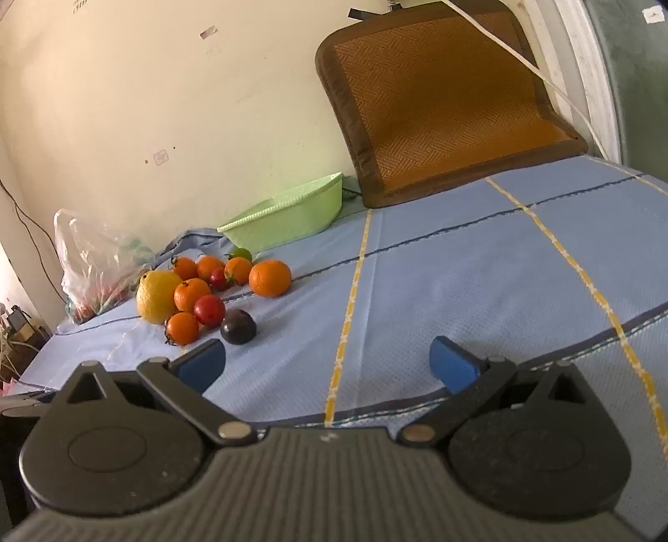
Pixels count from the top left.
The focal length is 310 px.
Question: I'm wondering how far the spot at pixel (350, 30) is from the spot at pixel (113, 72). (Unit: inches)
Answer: approximately 19.2 inches

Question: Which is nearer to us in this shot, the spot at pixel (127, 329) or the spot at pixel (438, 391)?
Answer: the spot at pixel (438, 391)

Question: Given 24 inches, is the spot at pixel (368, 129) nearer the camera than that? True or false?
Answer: true

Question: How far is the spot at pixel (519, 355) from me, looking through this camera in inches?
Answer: approximately 4.8 inches

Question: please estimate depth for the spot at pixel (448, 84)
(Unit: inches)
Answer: approximately 15.8 inches

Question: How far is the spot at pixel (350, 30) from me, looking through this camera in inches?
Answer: approximately 14.8 inches

